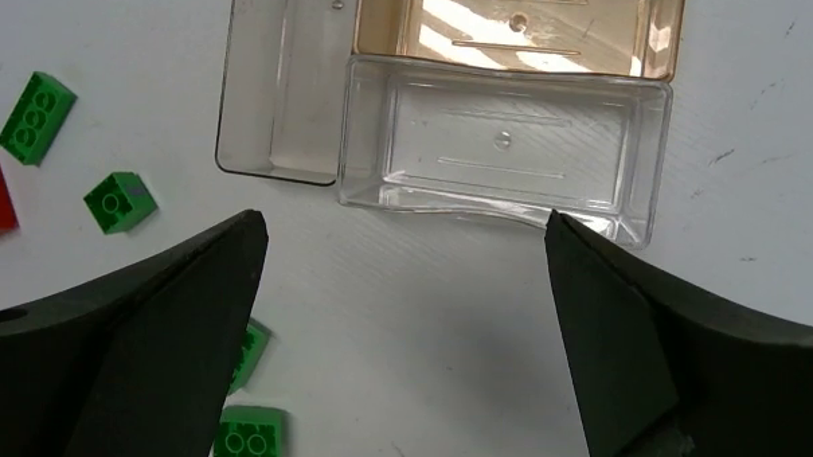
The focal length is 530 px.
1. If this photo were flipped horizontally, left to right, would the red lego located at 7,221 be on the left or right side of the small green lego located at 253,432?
right
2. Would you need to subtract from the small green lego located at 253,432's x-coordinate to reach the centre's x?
no
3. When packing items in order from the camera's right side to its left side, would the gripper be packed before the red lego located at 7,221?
yes
